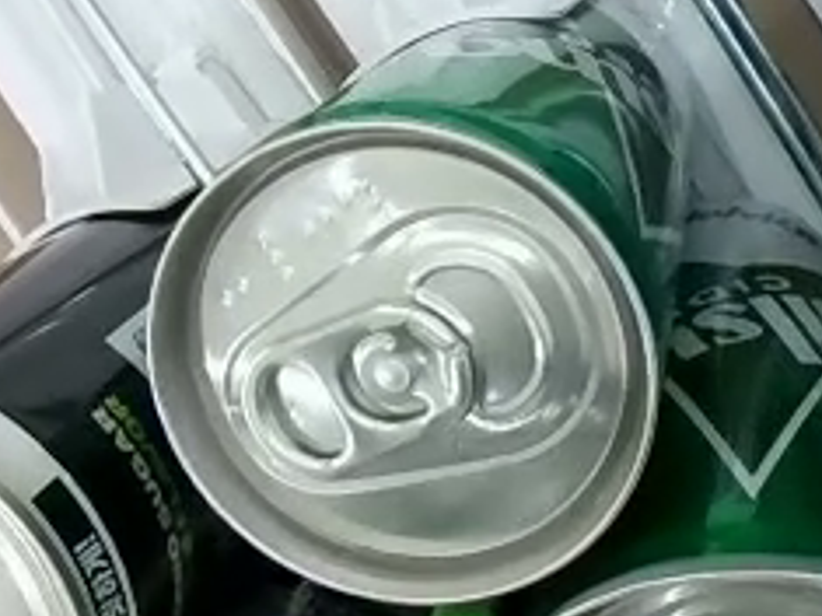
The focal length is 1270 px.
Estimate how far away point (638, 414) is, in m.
0.12
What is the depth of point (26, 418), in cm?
13.5
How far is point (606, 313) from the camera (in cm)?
11.6
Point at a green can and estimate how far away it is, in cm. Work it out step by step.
Pixel: (411, 309)
Endpoints: (314, 116), (606, 522)
Size in pixels = sqrt((606 - 314)^2 + (522 - 116)^2) = 500 px
Actual size: about 4.7 cm
Distance = focal length * actual size / size in pixels = 1270 * 4.7 / 500 = 11.9 cm
